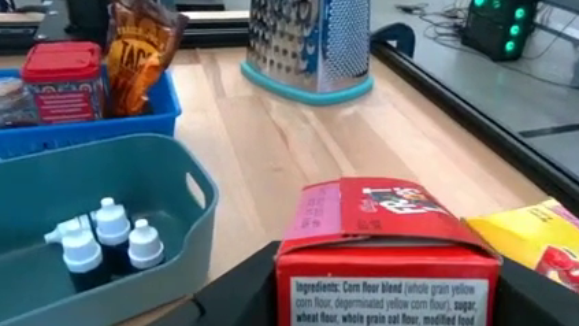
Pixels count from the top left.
**Work out how far the brown packet @ column 137, row 44 is from the camera's viewpoint. In metres, please. Answer in a sentence.**
Seen from the camera, the brown packet @ column 137, row 44 lies at a depth of 0.370 meters.

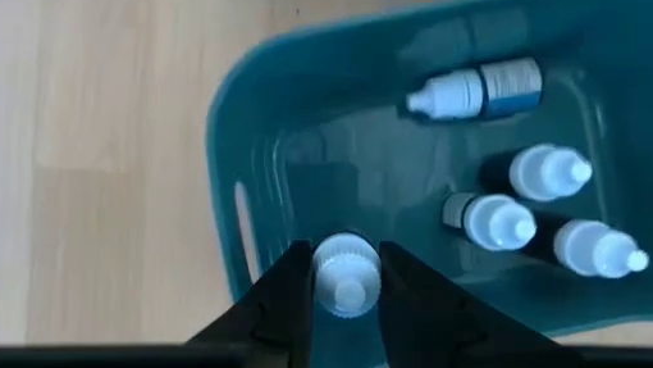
**Work out how far the grey-blue plastic tray @ column 252, row 128 is from the camera's viewpoint. In metres, please. Answer in a sentence.**
Seen from the camera, the grey-blue plastic tray @ column 252, row 128 lies at a depth of 0.137 meters.

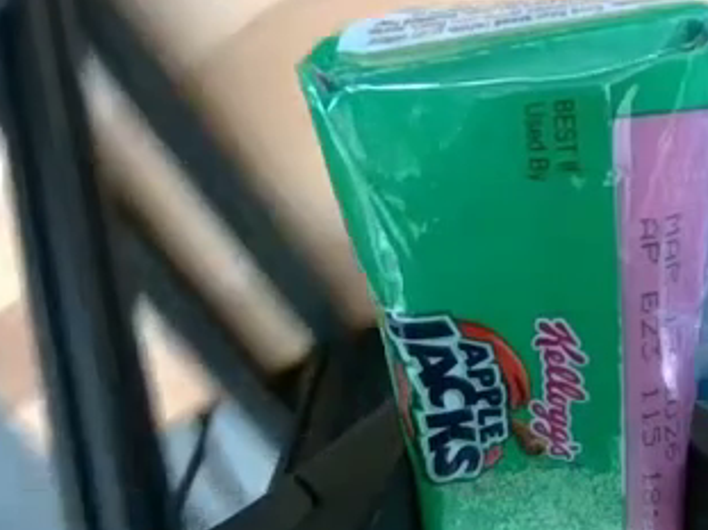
**Work out how far pixel column 697, row 51 is from the camera's viewpoint. In metres, please. Answer in a sentence.**
Seen from the camera, pixel column 697, row 51 lies at a depth of 0.063 meters.

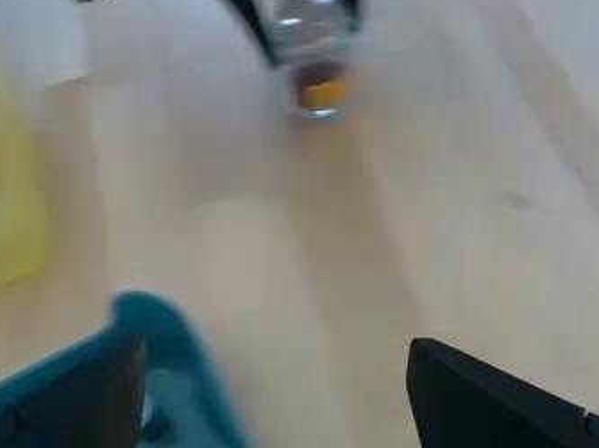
**Work out how far the grey-blue plastic tray @ column 183, row 400 is from the camera's viewpoint. In metres, please. Answer in a sentence.**
Seen from the camera, the grey-blue plastic tray @ column 183, row 400 lies at a depth of 0.251 meters.

